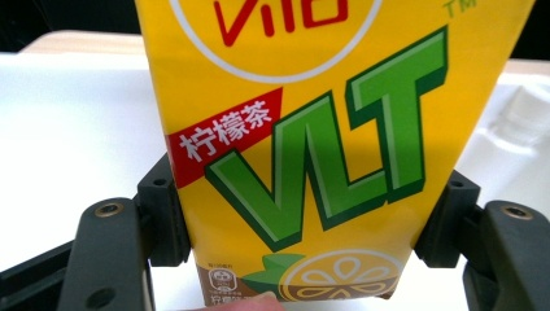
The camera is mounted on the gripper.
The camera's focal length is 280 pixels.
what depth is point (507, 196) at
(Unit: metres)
roughly 0.132 metres
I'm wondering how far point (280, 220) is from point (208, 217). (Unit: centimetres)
roughly 1.8 centimetres
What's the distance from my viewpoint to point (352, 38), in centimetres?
roughly 4.7 centimetres
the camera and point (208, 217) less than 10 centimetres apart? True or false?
true
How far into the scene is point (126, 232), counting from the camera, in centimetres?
roughly 6.1 centimetres
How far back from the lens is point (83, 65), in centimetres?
roughly 10.7 centimetres
